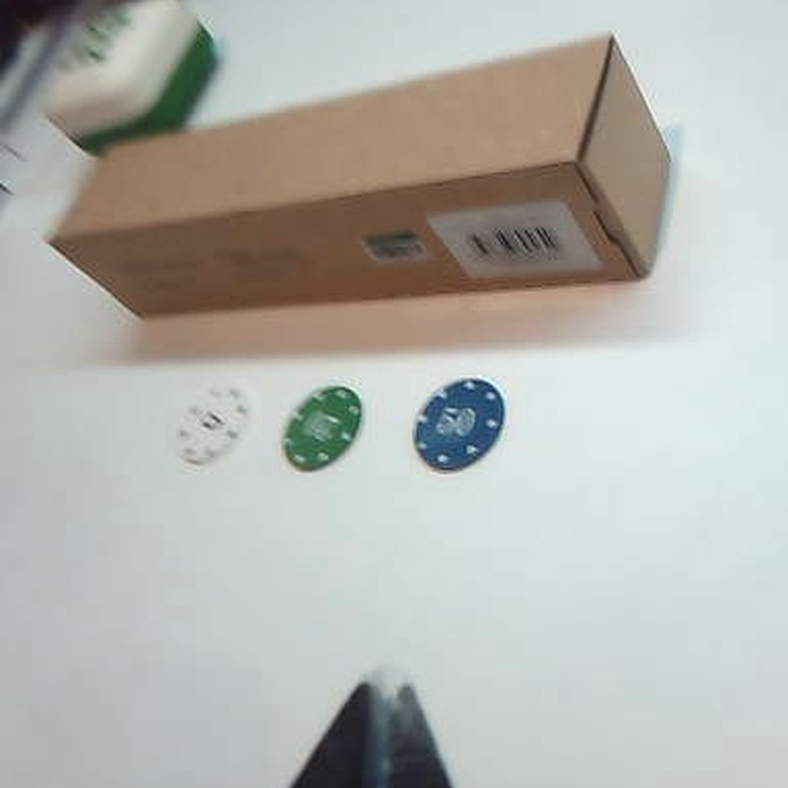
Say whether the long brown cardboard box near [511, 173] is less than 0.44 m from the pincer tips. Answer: yes
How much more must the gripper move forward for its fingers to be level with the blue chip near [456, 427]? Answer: about 0.220 m
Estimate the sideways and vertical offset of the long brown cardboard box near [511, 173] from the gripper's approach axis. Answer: right by 0.018 m, down by 0.044 m
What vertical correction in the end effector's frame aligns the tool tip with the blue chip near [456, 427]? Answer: down by 0.138 m
